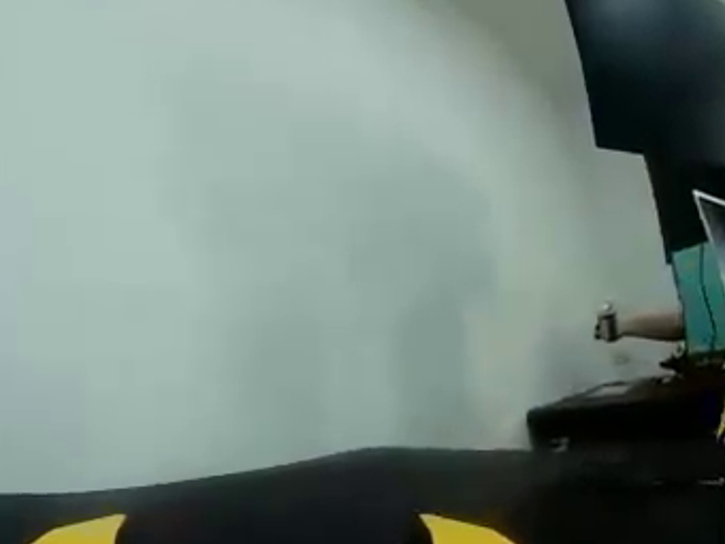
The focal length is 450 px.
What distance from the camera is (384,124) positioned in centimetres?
111.2

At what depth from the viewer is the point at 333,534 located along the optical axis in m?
0.342

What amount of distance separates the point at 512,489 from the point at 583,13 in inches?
25.84

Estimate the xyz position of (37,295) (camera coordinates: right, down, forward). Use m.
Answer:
(-0.418, 0.021, 0.475)

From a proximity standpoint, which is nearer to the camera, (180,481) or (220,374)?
(180,481)

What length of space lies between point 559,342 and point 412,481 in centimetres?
128.4

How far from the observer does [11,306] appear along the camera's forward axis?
44.6cm

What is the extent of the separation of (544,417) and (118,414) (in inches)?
48.88

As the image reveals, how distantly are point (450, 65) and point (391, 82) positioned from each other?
0.461 m

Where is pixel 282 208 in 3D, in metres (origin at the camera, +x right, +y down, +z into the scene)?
(-0.143, -0.118, 0.811)

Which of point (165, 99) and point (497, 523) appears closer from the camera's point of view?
point (497, 523)

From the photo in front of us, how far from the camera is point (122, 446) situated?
513 millimetres

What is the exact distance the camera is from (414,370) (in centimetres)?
97.7

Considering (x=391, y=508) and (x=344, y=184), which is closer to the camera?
(x=391, y=508)

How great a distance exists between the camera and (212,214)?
702mm

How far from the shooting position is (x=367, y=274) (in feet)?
3.053

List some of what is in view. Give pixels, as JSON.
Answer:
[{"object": "dark wall screen", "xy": [672, 77]}]

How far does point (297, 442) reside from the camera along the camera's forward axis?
0.723m
